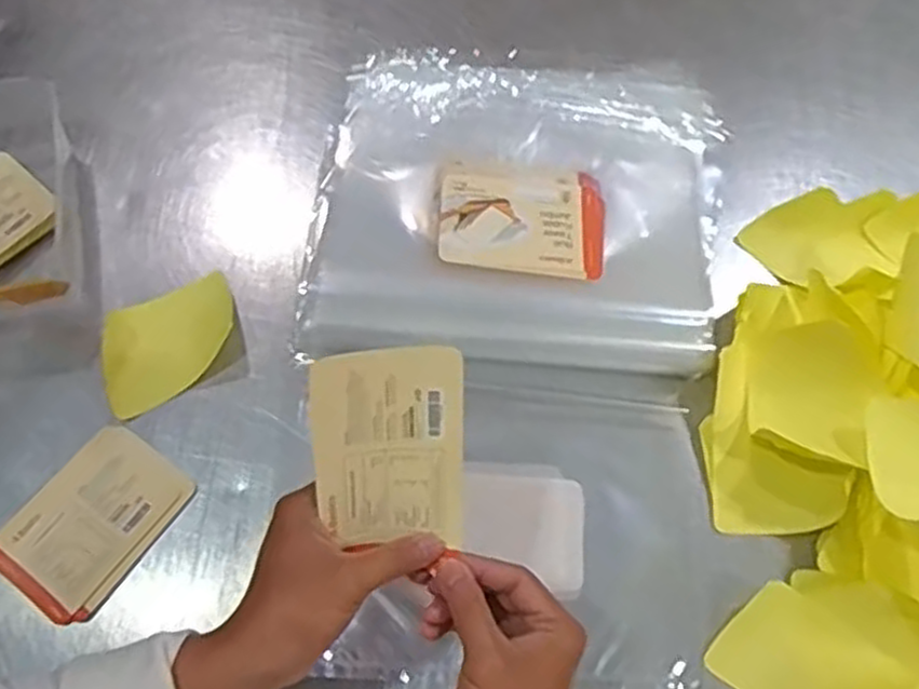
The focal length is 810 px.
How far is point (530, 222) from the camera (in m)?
0.663
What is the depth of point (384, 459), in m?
0.443
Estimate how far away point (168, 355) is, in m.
0.651
